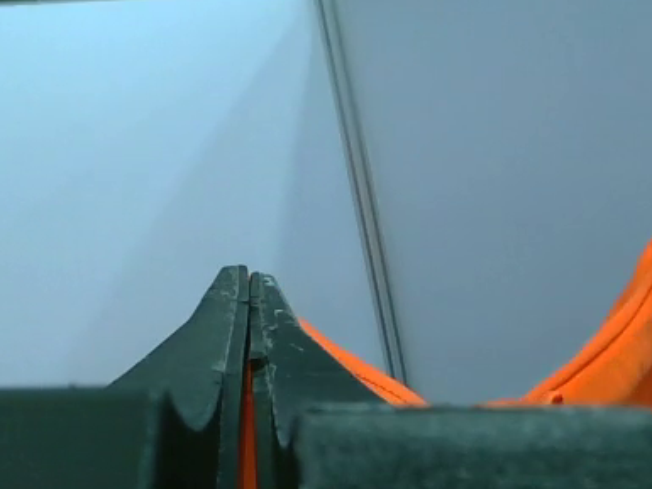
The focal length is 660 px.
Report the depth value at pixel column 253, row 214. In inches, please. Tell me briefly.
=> Relative to the camera, pixel column 253, row 214 sits at a depth of 40.0 inches.
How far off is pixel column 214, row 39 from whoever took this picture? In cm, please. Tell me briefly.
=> Pixel column 214, row 39 sits 95.4 centimeters from the camera.
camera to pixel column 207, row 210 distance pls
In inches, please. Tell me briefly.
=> The z-distance from the camera to pixel column 207, row 210 is 37.6 inches.
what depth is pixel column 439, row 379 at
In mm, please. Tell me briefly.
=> The z-distance from the camera to pixel column 439, row 379 is 1196 millimeters.
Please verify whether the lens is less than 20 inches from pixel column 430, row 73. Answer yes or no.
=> No
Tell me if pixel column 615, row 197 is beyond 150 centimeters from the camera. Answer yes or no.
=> No
